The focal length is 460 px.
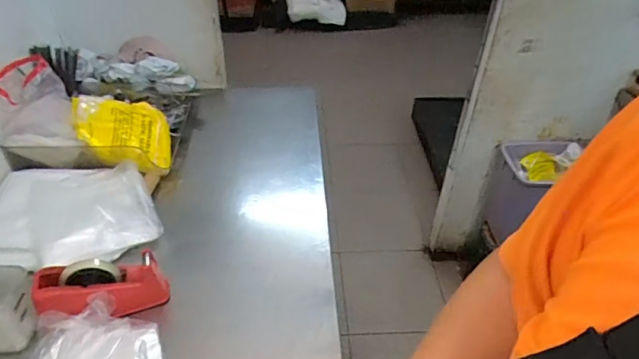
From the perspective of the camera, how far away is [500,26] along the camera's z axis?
4.227 ft

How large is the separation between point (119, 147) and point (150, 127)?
3.54 inches

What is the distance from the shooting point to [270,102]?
134.7 centimetres

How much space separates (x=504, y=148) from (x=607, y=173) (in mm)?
1347

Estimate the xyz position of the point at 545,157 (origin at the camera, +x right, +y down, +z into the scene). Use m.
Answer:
(0.730, -0.070, 1.495)

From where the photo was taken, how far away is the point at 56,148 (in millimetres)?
1004

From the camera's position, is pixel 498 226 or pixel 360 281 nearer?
pixel 498 226

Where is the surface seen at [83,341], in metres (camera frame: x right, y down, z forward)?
(-0.353, 0.242, 0.692)

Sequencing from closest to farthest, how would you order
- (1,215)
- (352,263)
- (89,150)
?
1. (1,215)
2. (89,150)
3. (352,263)

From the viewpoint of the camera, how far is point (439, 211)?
1703 millimetres

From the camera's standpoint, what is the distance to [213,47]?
132.6cm

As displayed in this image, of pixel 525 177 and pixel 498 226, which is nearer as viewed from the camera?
pixel 525 177

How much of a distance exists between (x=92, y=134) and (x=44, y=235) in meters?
0.260

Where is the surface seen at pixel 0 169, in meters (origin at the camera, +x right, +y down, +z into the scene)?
(-0.664, -0.020, 0.966)

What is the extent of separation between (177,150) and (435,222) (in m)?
1.018

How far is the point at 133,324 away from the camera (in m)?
0.760

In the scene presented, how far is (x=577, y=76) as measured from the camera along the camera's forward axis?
1408mm

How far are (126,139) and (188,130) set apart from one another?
0.226m

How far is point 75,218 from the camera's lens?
2.910 ft

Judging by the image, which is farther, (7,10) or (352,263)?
(352,263)

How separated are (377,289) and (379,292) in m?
0.016

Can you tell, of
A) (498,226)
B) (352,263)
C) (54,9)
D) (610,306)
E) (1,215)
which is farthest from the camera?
(352,263)

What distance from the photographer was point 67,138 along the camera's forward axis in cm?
100.0
